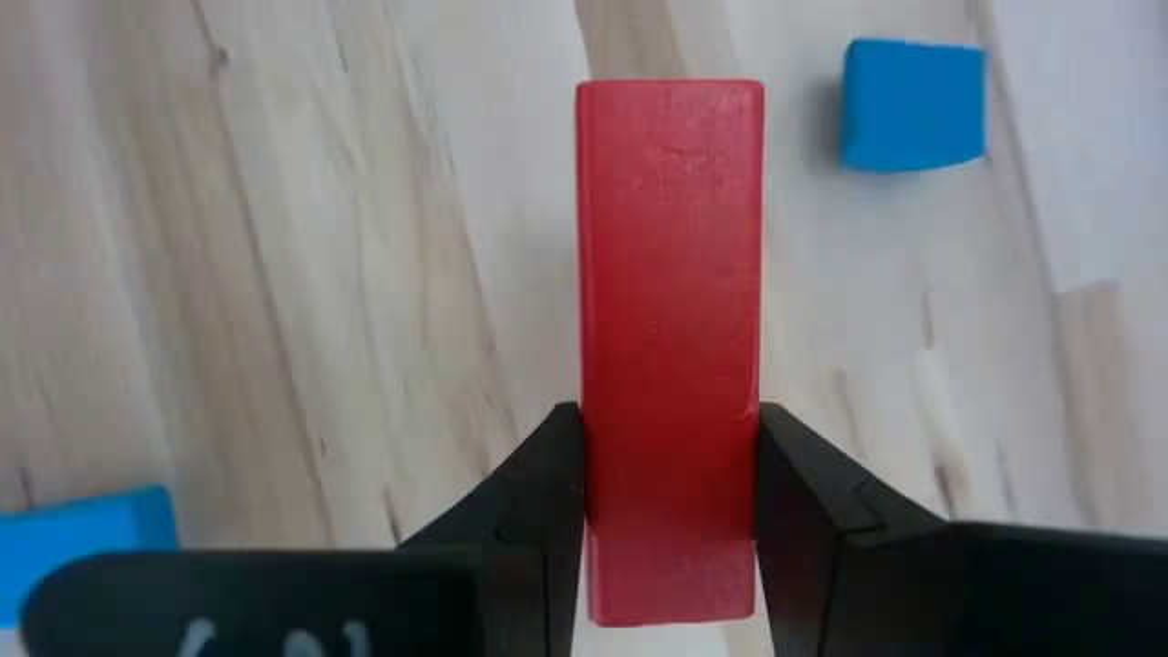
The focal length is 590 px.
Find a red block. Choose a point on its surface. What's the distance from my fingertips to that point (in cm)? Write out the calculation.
Where the fingertips would meet: at (650, 435), depth: about 10.9 cm
Red block: at (667, 134), depth: about 9.1 cm
Ahead = object depth - fingertip depth = 9.1 - 10.9 = -1.8 cm
Right of the fingertips: about 0.1 cm
Down from the fingertips: about -5.0 cm
Straight-line distance = sqrt(ahead^2 + right^2 + down^2) = sqrt((-1.8)^2 + 0.1^2 + (-5.0)^2) = 5.3 cm
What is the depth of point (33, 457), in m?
0.147
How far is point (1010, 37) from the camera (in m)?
0.186
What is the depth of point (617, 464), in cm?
9.6
